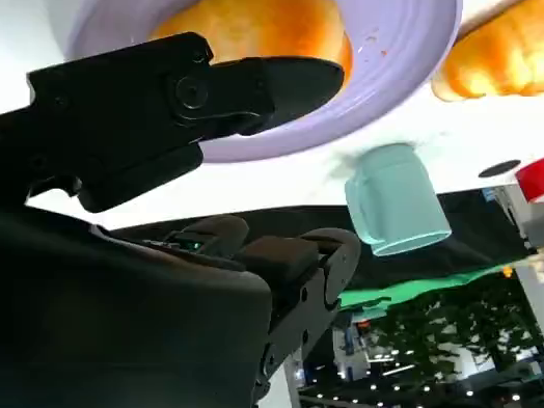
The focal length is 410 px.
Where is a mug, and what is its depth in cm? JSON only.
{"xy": [396, 211], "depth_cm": 37.7}
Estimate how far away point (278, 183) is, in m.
0.432
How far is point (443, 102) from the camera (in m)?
0.337
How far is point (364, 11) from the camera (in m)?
0.212
